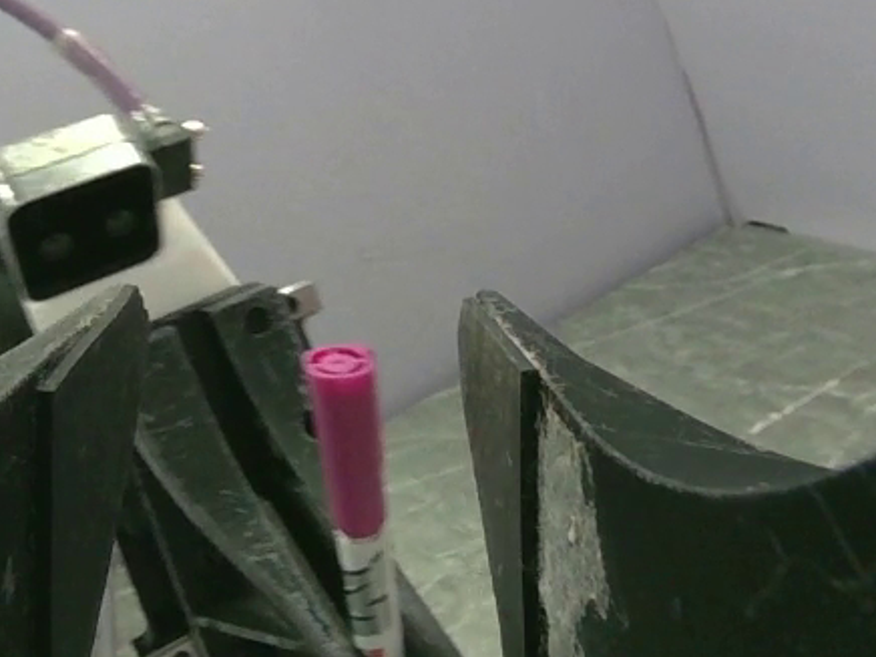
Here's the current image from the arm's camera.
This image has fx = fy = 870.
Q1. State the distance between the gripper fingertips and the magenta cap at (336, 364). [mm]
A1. About 11 millimetres

